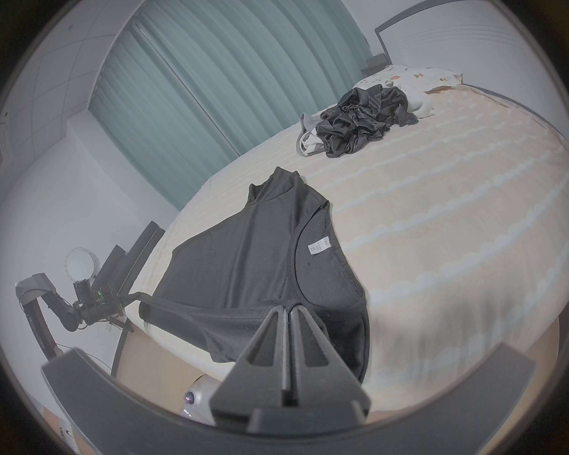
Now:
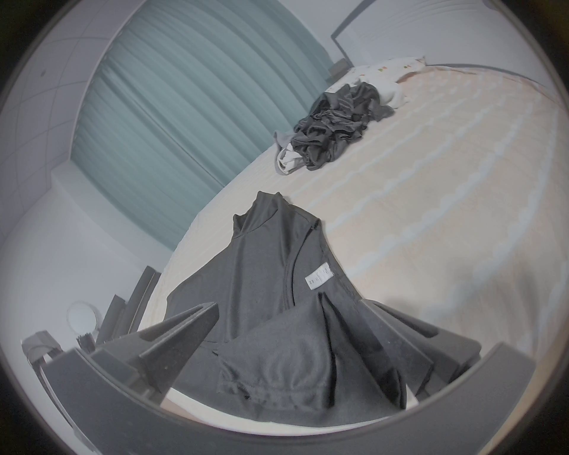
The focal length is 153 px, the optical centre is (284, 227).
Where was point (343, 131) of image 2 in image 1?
[366, 129]
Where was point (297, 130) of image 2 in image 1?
[324, 117]
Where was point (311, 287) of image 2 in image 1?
[312, 252]
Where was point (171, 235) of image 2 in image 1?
[179, 194]
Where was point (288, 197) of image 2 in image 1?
[304, 177]
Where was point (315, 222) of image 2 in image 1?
[324, 203]
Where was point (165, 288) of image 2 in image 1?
[171, 242]
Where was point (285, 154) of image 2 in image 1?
[308, 137]
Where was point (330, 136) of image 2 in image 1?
[353, 130]
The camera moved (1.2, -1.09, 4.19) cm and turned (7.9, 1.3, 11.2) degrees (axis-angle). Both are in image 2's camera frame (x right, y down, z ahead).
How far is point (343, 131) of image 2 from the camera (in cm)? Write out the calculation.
Match in image 1: (366, 129)
Lens distortion: too large to triangulate
Depth by eye ≈ 31.1 cm
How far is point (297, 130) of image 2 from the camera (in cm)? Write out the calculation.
Match in image 1: (324, 117)
Lens distortion: too large to triangulate
Depth by eye ≈ 38.6 cm
